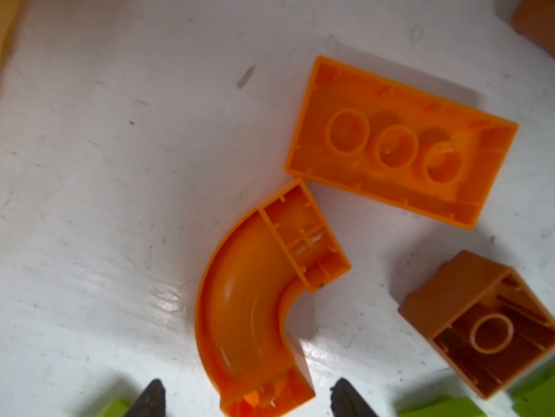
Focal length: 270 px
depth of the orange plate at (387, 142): 8.8 cm
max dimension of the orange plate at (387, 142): 6.4 cm
